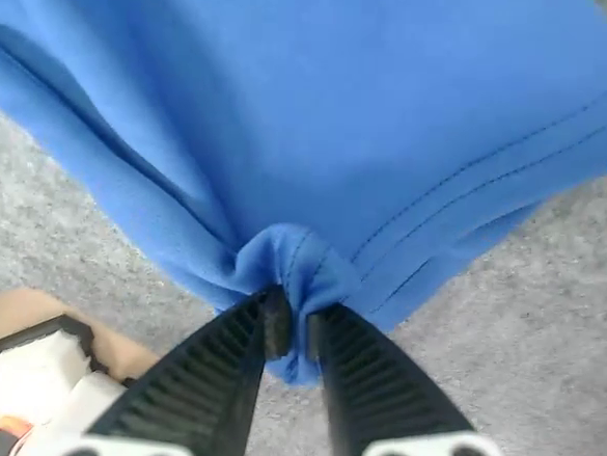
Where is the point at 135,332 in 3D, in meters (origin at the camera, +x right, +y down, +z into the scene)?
(-0.075, 0.047, 0.213)

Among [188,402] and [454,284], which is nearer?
[188,402]

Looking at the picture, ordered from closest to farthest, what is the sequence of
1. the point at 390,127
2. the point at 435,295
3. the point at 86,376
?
the point at 390,127 < the point at 435,295 < the point at 86,376

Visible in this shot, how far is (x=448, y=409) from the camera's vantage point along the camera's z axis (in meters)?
0.09

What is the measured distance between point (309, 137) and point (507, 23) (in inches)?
2.26

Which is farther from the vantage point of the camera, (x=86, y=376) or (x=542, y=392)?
(x=86, y=376)

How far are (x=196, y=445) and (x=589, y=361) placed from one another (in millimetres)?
157

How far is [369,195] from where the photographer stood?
0.14 metres

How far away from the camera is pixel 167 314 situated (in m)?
0.20

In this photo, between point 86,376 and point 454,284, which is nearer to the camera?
point 454,284

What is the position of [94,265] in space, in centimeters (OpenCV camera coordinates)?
(-8.5, 1.5, 19.5)

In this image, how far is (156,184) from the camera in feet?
0.49

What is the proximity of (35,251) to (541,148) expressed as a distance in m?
0.19

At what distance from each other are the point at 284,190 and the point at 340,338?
51 millimetres

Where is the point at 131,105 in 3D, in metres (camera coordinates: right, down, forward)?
(-0.049, -0.035, 0.136)

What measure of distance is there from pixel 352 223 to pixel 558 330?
0.292 feet

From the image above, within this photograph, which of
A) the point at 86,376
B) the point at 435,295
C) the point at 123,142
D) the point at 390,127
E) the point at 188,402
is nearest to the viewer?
the point at 188,402

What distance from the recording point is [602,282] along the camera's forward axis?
0.15 meters

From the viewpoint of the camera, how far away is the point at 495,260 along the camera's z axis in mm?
155

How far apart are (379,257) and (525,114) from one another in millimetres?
56

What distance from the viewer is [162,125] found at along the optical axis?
0.14 metres

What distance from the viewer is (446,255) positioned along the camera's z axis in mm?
140

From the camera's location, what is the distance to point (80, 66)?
132 mm
